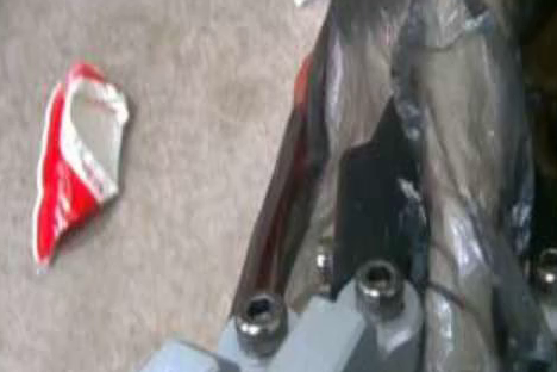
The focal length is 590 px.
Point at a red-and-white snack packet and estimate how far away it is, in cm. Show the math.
Location: (87, 111)
Edge pixels: (40, 161), (117, 172)
Span in pixels = √((117 - 40)² + (172 - 161)²) = 78 px
Physical span ≈ 8.0 cm
Depth = focal length · physical span / span in pixels = 590 · 8.0 / 78 = 60.5 cm
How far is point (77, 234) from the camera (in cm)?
61.0
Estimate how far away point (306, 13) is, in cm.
68.2
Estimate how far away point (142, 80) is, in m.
0.688
